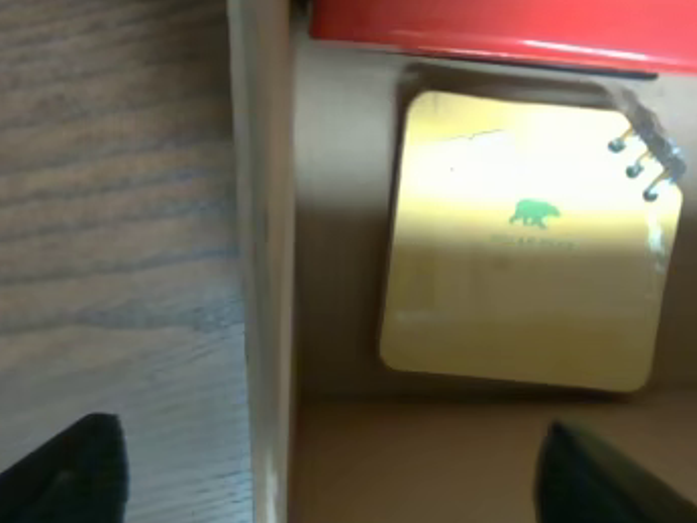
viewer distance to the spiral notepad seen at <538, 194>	18.9 centimeters
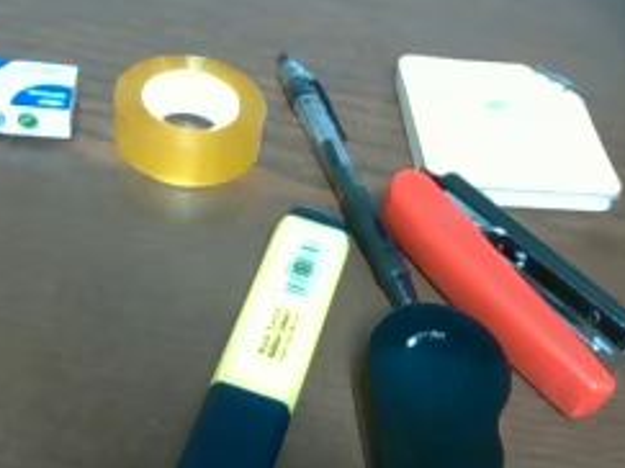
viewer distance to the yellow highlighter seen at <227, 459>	21.9 centimeters
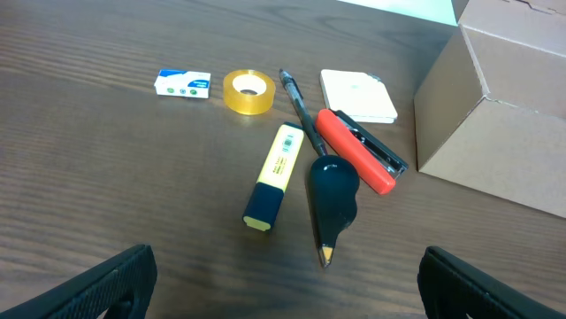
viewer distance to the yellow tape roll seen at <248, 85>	31.1 centimeters
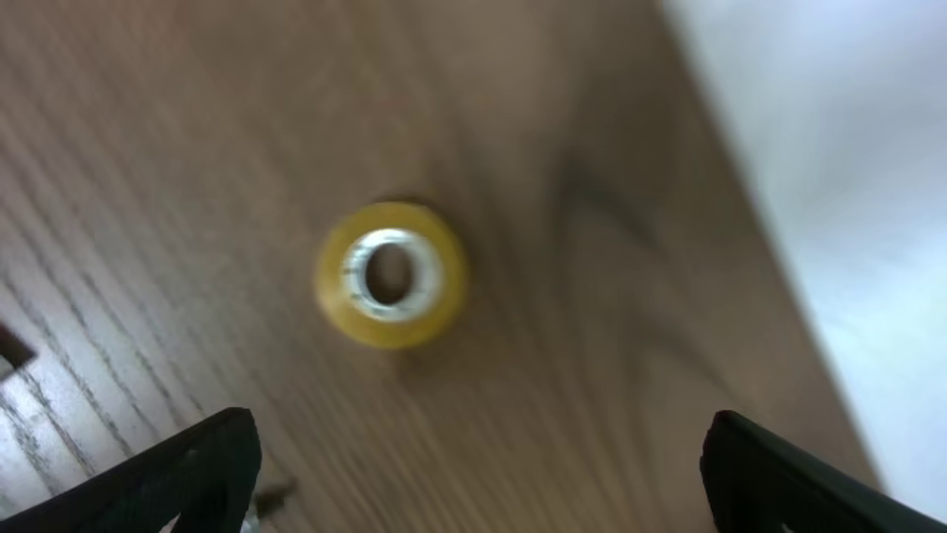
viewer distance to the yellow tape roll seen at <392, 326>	18.7 centimeters
